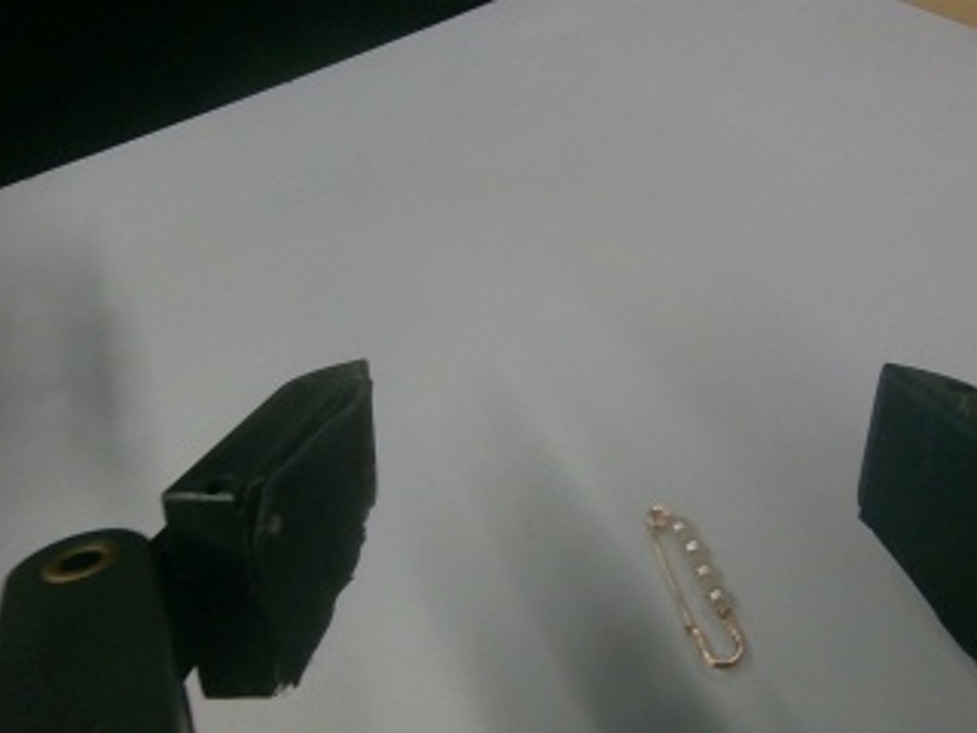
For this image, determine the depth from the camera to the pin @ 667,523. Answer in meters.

I'd estimate 0.159 m.

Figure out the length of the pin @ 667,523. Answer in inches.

Maybe 1.5 in.

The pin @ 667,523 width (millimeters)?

Close to 11 mm.

